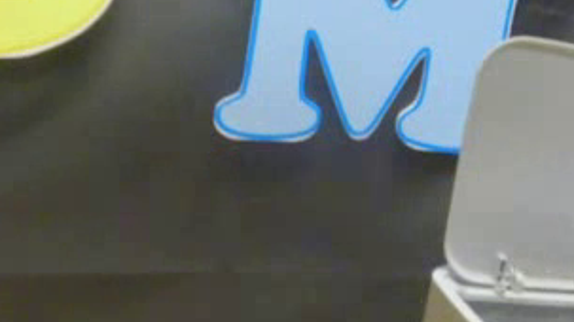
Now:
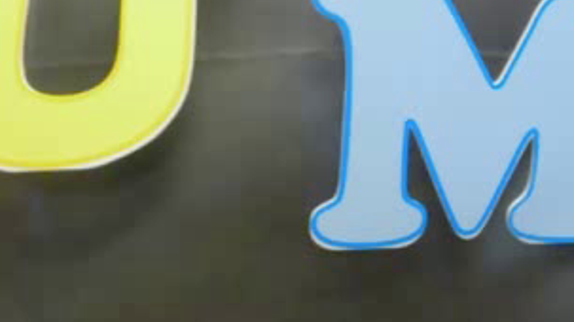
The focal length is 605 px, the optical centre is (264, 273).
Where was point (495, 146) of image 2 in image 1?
[388, 60]
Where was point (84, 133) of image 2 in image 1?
[19, 26]
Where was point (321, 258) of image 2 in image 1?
[224, 148]
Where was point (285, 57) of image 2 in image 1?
out of view
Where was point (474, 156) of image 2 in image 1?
[369, 66]
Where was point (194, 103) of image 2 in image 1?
[120, 6]
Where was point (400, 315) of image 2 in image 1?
[290, 205]
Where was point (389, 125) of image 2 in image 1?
[292, 33]
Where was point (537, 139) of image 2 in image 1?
[428, 57]
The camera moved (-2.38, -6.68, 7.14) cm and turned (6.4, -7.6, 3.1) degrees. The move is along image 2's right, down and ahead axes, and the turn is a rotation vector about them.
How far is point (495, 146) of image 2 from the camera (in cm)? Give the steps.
Same point in image 1: (388, 60)
Lens distortion: too large to triangulate
Depth ~ 60.8 cm
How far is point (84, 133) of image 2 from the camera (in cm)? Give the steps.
Same point in image 1: (19, 26)
Lens distortion: too large to triangulate
Depth ~ 59.8 cm
